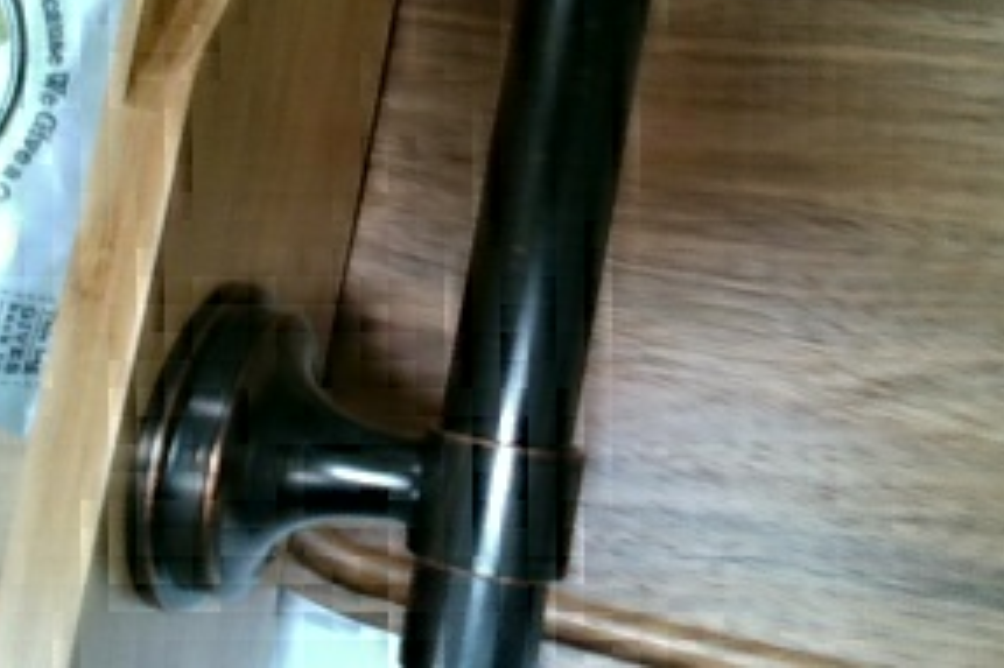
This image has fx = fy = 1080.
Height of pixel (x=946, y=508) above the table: 0.000 m
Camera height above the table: 0.234 m
